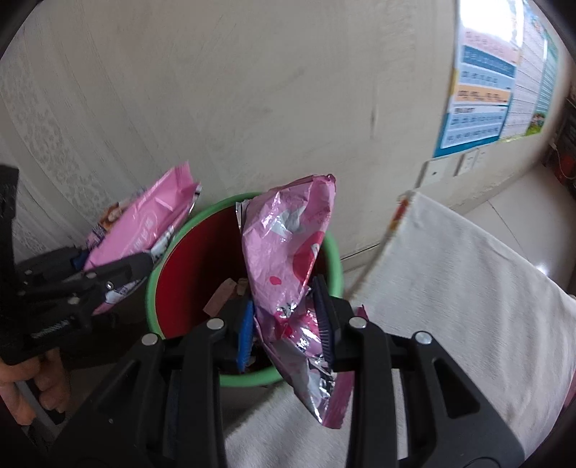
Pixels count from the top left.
The estimated depth of the point at (380,322) from the camera is 207 mm.
The estimated depth of the point at (234,51) from the camera is 183 mm.
The estimated depth of the point at (289,401) from the camera is 171 mm.
The estimated depth of the point at (220,124) from the camera is 251 mm.
The estimated depth of the point at (150,108) from the camera is 199 mm.
The estimated depth of the point at (227,343) from the camera is 71 mm.
As far as I can tell, the point at (370,159) is 373 mm from the camera.
